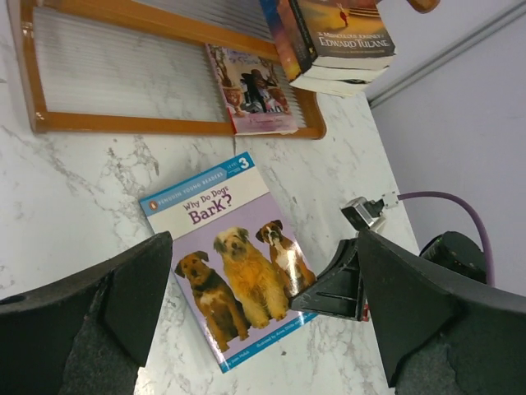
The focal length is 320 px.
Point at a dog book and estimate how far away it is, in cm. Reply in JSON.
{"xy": [256, 103], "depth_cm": 54.6}
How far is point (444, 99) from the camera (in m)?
0.826
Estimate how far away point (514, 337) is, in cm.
5.5
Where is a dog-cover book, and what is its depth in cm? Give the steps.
Position in the image: (240, 263)
Opposite edges: (195, 176), (276, 339)
Apparent size = sqrt((276 - 195)^2 + (339 - 176)^2) = 182 px
Real size: about 22.5 cm
Depth = focal length * real size / apparent size = 320 * 22.5 / 182 = 39.6 cm
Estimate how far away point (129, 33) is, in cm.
47.3
